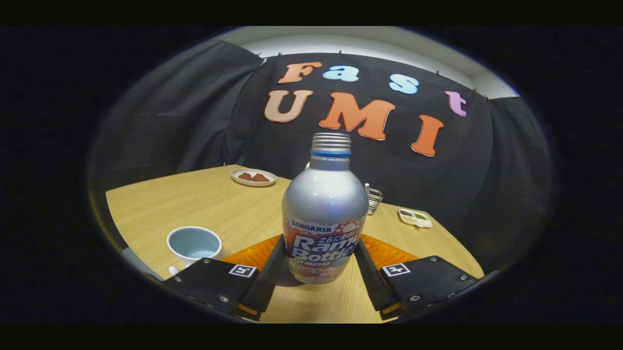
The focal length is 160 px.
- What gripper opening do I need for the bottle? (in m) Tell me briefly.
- 0.061 m wide.
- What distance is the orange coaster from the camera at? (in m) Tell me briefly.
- Roughly 0.102 m from the viewpoint.
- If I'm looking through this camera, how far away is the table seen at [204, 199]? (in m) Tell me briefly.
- It's 0.383 m away.
